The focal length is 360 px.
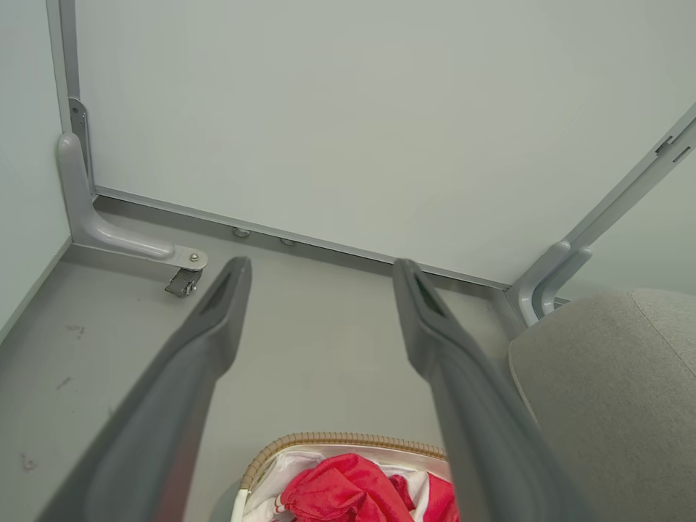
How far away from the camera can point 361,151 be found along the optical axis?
59.5cm

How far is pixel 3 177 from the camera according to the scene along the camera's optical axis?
1.021 ft

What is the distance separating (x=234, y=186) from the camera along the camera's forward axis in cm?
61.6

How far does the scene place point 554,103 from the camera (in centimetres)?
57.1

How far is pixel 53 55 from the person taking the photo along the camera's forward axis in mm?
337

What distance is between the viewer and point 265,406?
53.2cm

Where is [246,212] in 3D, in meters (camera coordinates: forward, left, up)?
(0.659, 0.194, 0.094)

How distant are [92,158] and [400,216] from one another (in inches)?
22.15

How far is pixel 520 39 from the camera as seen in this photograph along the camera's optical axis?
49.5 cm

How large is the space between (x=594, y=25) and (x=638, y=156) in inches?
11.19

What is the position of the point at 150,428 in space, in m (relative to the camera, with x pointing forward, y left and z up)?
(0.059, 0.034, -0.029)

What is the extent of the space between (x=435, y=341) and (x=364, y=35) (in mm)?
505

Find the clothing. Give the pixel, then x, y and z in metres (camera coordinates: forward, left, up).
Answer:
[355,493], at (0.358, -0.008, -0.233)

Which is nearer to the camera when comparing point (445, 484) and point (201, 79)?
point (445, 484)

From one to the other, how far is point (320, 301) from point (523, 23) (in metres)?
0.554

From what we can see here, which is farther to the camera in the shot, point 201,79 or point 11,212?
point 201,79

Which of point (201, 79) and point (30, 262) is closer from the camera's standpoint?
point (30, 262)

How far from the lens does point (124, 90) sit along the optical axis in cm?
47.6
